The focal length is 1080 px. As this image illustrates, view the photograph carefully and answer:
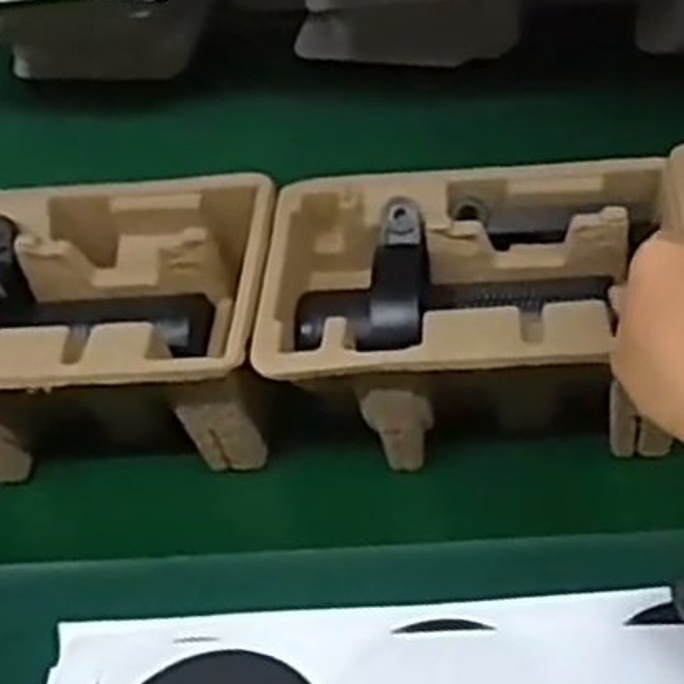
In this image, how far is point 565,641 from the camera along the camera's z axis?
0.425m

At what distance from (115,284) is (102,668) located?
255 mm

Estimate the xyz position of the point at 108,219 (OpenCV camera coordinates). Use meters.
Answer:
(-0.133, -0.071, 0.650)

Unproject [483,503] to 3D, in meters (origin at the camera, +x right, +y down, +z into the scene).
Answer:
(0.086, 0.097, 0.646)

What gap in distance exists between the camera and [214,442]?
60.7cm

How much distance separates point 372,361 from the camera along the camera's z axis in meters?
0.535

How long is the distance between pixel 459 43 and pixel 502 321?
1.177 feet

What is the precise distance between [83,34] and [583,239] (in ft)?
1.556

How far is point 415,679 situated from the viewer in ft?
1.390

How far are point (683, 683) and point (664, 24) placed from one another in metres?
0.545

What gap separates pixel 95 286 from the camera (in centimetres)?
64.1

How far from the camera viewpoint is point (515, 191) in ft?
1.986

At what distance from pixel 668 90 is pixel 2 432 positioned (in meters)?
0.553

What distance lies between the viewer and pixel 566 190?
59.8cm

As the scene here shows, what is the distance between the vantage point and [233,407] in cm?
58.1

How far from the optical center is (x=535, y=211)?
1.969 feet

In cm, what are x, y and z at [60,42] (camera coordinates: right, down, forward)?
(-21.6, -23.5, 87.8)
